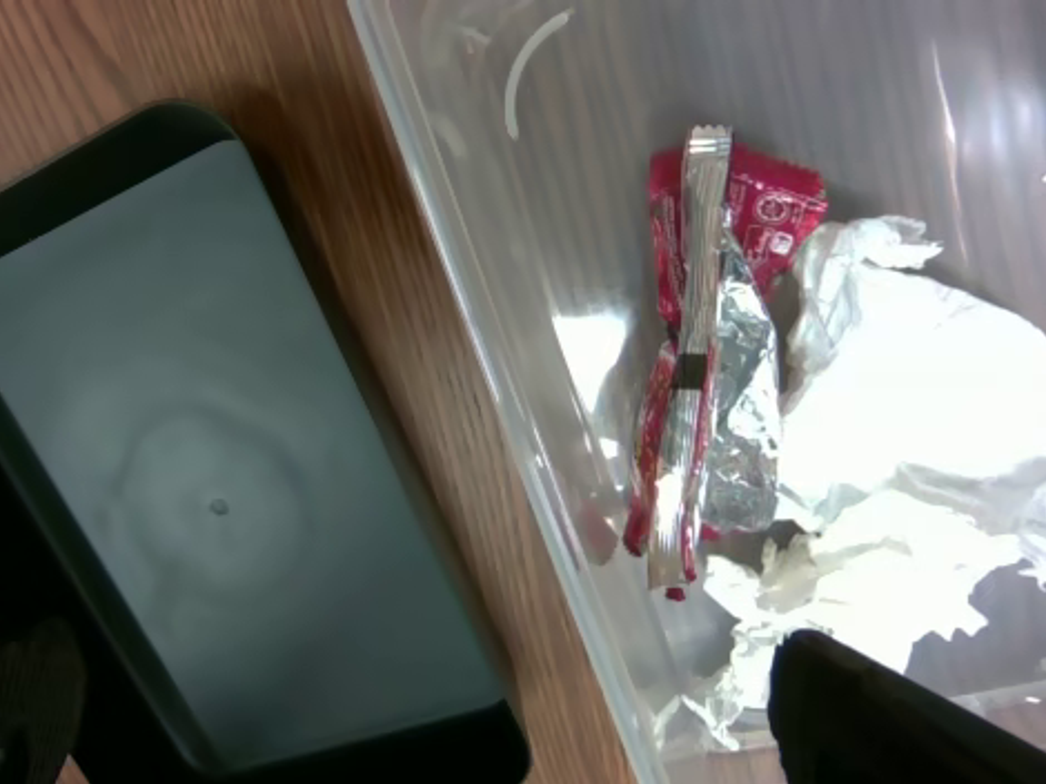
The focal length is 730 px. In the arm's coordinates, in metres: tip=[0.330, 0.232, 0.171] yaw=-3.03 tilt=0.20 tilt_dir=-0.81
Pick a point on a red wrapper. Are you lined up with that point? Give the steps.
Red wrapper: at (775, 199)
Where the gripper would land: (485, 353)
Error right in the image ≈ 0.080 m
Error up in the image ≈ 0.056 m
Image right, in the arm's axes = (cos(yaw), sin(yaw)) = (cos(-3.03), sin(-3.03)) = (-0.994, -0.111)
Image up, in the arm's axes = (-sin(yaw), cos(yaw)) = (0.111, -0.994)
Move = error right × image right + error up × image up = 0.080 × (-0.994, -0.111) + 0.056 × (0.111, -0.994) = (-0.073, -0.065) m
Target = tip + move = (0.330, 0.232) + (-0.073, -0.065) = (0.257, 0.167) m
Length of the move = √((-0.073)² + (-0.065)²) = 0.098 m
Lined up (within 0.02 m)? 0.098 ≥ 0.02, so no
